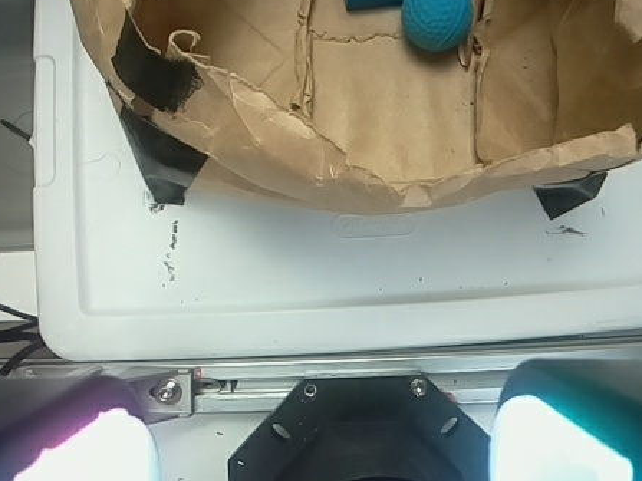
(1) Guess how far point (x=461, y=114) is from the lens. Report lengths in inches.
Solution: around 11.4 in
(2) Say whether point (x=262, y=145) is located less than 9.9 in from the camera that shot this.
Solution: yes
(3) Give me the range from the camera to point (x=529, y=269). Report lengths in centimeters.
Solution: around 28.1 cm
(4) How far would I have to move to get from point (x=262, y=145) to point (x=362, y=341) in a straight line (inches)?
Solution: around 6.2 in
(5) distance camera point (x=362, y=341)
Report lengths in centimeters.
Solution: around 27.8 cm
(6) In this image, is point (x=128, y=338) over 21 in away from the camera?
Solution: no
